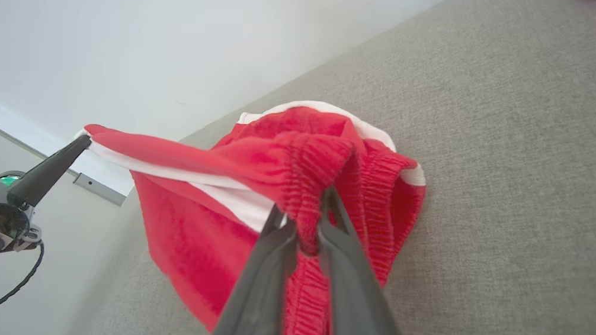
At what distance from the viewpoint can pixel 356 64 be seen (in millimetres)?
265

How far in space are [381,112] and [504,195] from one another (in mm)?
99

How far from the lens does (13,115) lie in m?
0.940

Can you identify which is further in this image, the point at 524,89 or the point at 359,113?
the point at 359,113

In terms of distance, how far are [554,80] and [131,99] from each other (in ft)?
2.685

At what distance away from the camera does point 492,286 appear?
113 millimetres

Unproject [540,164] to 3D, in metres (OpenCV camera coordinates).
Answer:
(0.110, -0.001, 0.123)

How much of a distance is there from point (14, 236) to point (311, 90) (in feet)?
0.991

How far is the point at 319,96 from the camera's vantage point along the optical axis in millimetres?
271

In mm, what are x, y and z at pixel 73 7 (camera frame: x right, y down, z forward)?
(-423, -301, 547)

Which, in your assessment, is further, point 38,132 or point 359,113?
point 38,132

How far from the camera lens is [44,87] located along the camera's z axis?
77.4 cm

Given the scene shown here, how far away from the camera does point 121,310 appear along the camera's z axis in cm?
28.1

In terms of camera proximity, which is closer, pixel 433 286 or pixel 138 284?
pixel 433 286

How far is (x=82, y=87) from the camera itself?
739mm

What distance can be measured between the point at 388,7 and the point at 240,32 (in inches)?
9.98

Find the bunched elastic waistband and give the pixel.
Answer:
(313, 196)

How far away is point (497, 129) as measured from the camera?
143mm
